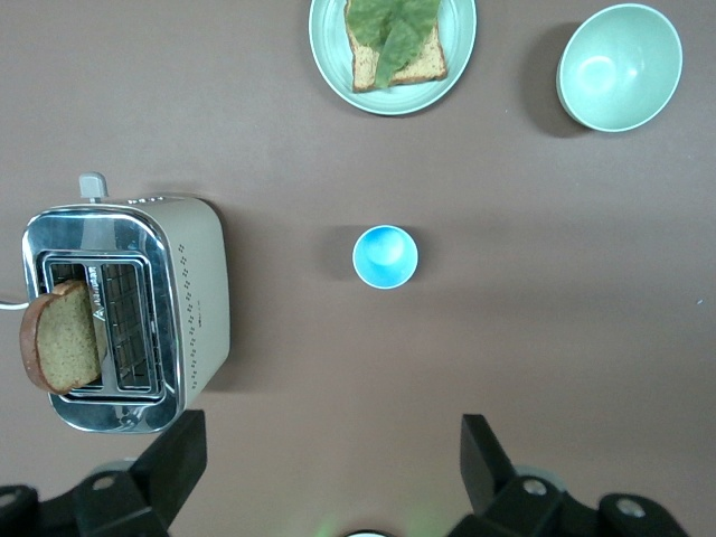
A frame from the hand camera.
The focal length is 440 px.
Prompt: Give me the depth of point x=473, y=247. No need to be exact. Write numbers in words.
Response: five hundred ninety-five millimetres

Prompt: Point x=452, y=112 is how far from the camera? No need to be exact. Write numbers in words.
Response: five hundred fifty-five millimetres

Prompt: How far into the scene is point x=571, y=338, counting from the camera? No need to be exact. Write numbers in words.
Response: six hundred nineteen millimetres

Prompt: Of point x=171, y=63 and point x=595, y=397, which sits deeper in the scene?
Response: point x=595, y=397

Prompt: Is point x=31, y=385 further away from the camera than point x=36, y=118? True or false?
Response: true

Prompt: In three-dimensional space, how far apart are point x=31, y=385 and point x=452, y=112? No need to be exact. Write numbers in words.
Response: seven hundred thirty-eight millimetres

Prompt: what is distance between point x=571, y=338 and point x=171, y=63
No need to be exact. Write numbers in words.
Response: six hundred fifty-eight millimetres

